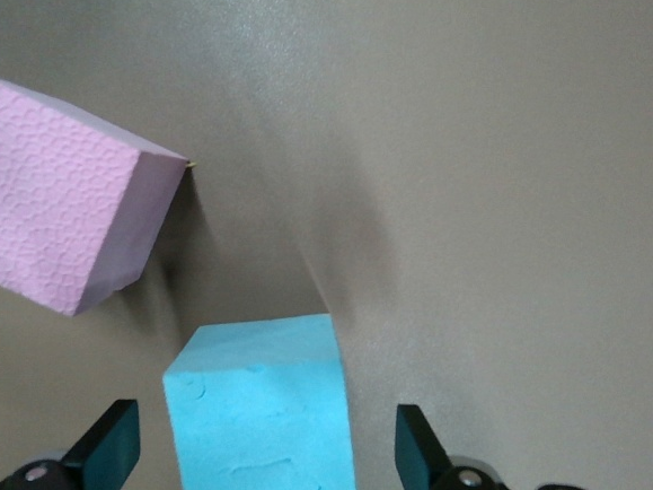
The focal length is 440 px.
need to line up on the light blue block at pixel (255, 388), how much each way
Answer in mm.
left by 3 / up by 21
For the fingertips to meet the purple block at pixel (50, 199), what sideways, vertical and forward/back shift is required (mm)?
left by 67 / up by 84 / back by 21
Tell me the distance from the viewpoint to the light blue block at pixel (255, 388). Answer in mm. Leave out the unit.
147
